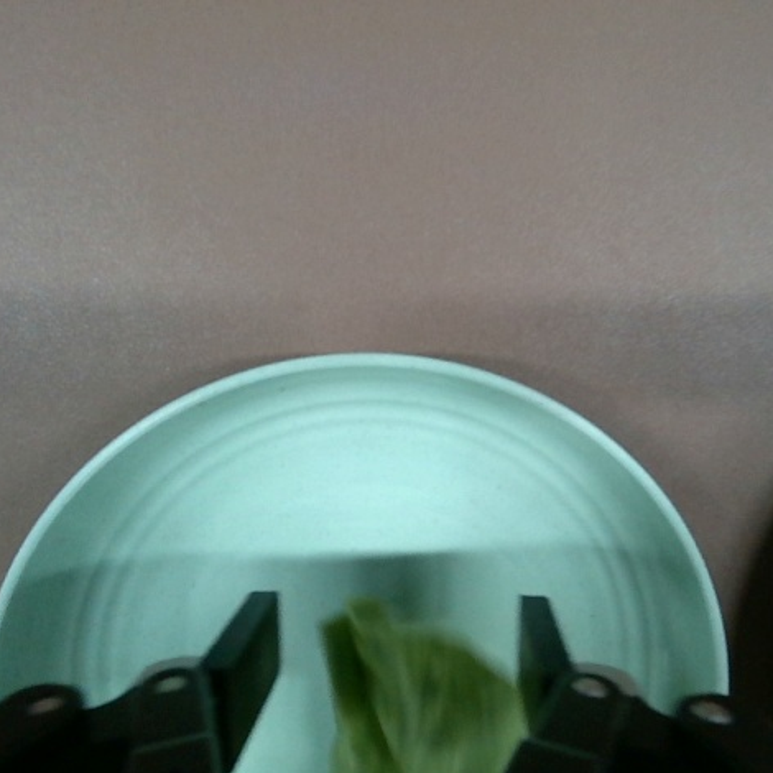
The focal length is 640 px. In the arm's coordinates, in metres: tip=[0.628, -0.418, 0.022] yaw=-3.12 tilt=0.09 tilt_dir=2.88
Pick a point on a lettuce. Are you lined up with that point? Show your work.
Lettuce: at (420, 699)
Spot straight below the gripper: (397, 641)
Gap right in the image ≈ 0.006 m
Gap up in the image ≈ -0.013 m
Image right, in the arm's axes = (cos(yaw), sin(yaw)) = (cos(-3.12), sin(-3.12)) = (-1.000, -0.022)
Image up, in the arm's axes = (-sin(yaw), cos(yaw)) = (0.022, -1.000)
Move = gap right × image right + gap up × image up = 0.006 × (-1.000, -0.022) + (-0.013) × (0.022, -1.000) = (-0.006, 0.013) m
Goal = tip + move = (0.628, -0.418) + (-0.006, 0.013) = (0.622, -0.405) m
Length of the move = √((-0.006)² + 0.013²) = 0.014 m
Lined up (within 0.02 m)? 0.014 < 0.02, so yes
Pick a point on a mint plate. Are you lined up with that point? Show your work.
Mint plate: at (351, 438)
Spot straight below the gripper: (397, 641)
Gap right in the image ≈ -0.011 m
Gap up in the image ≈ 0.051 m
Image right, in the arm's axes = (cos(yaw), sin(yaw)) = (cos(-3.12), sin(-3.12)) = (-1.000, -0.022)
Image up, in the arm's axes = (-sin(yaw), cos(yaw)) = (0.022, -1.000)
Move = gap right × image right + gap up × image up = -0.011 × (-1.000, -0.022) + 0.051 × (0.022, -1.000) = (0.012, -0.051) m
Goal = tip + move = (0.628, -0.418) + (0.012, -0.051) = (0.640, -0.469) m
Length of the move = √(0.012² + (-0.051)²) = 0.052 m
Lined up (within 0.02 m)? 0.052 ≥ 0.02, so no
